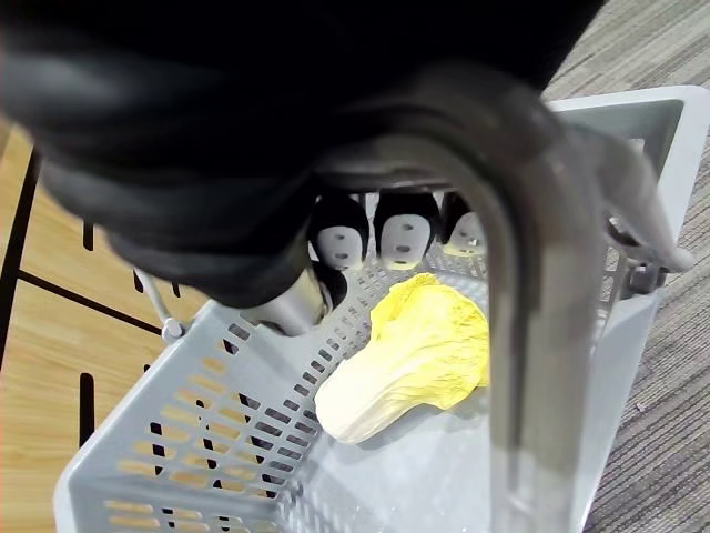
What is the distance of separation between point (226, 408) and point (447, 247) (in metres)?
0.228

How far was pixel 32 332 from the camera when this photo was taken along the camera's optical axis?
1.284ft

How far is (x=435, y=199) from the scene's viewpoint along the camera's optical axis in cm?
9.2

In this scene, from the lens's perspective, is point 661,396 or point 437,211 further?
point 661,396

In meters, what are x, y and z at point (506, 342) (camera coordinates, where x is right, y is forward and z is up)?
(0.032, 0.067, -0.013)

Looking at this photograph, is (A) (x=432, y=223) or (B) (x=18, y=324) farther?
(B) (x=18, y=324)

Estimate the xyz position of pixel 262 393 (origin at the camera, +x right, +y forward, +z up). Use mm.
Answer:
(-70, 279, -95)

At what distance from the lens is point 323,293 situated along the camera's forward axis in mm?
98

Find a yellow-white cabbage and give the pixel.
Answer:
(412, 354)

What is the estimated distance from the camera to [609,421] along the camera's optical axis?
0.365 feet

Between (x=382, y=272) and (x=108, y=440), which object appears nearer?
(x=108, y=440)

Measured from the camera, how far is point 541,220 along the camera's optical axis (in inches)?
2.20

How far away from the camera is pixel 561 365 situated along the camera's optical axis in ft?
0.209

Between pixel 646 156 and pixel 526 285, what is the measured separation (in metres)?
0.156

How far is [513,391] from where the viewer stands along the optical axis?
0.071 metres

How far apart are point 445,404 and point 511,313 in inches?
8.77

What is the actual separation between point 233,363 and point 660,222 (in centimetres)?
25.2

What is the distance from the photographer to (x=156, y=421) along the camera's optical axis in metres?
0.223
